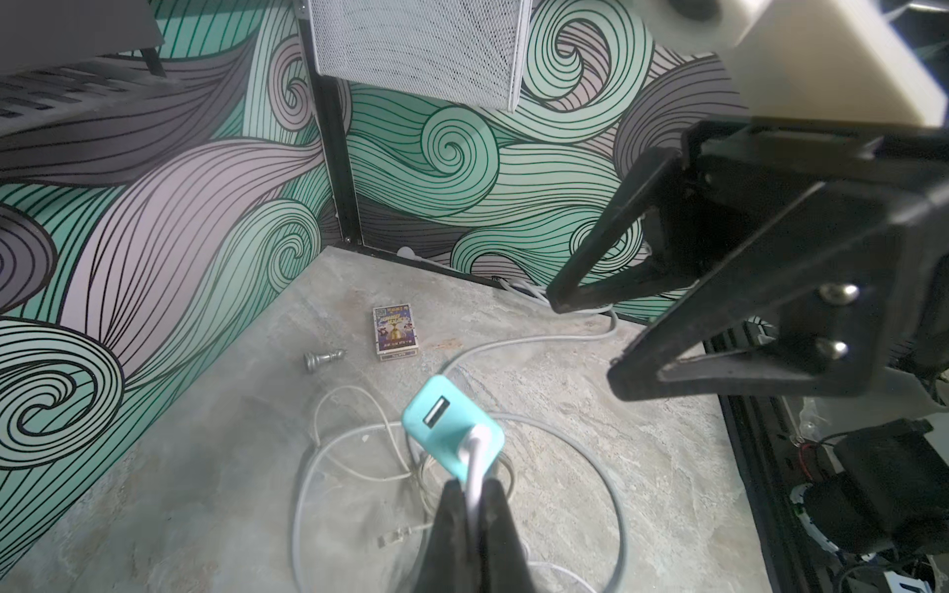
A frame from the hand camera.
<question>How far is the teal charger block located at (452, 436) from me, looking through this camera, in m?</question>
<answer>0.129 m</answer>
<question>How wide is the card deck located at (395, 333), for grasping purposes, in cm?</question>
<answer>5.7 cm</answer>
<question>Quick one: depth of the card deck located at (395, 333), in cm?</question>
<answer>49.8 cm</answer>
